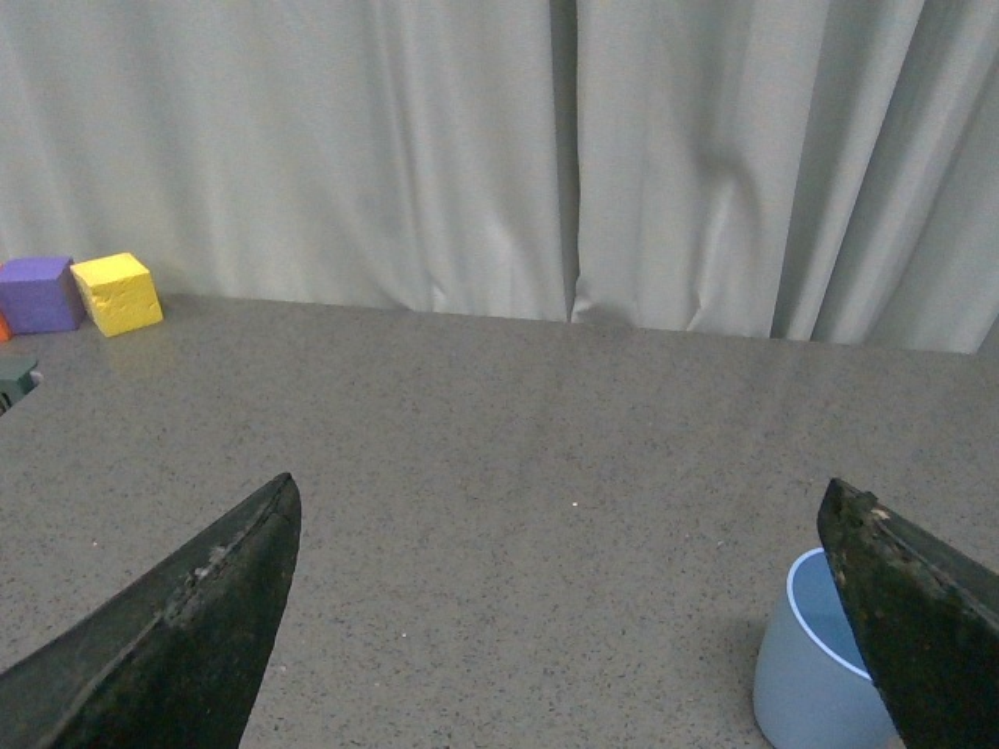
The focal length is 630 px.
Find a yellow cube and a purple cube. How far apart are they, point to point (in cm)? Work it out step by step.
Yellow cube: at (117, 295), depth ≈ 62.8 cm
Purple cube: at (39, 295), depth ≈ 61.9 cm
Offset in the image plane ≈ 7.3 cm
Depth offset = 62.8 − 61.9 = 0.9 cm
Straight-line distance = √(offset in the image plane² + depth offset²) = √(7.3² + 0.9²) = 7.4 cm
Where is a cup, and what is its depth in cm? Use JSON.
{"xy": [812, 663], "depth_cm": 27.9}
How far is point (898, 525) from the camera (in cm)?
8.3
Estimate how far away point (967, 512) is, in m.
0.487
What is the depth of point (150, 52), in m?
0.584
